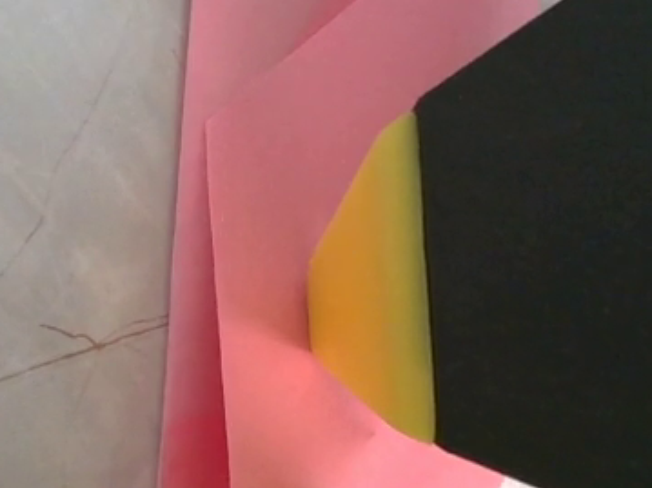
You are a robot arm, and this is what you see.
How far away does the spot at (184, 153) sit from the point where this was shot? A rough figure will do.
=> 11cm.
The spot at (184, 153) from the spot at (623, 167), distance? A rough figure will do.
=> 7cm.
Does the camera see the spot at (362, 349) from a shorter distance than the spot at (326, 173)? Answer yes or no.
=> Yes.
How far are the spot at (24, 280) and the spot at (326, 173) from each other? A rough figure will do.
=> 5cm.
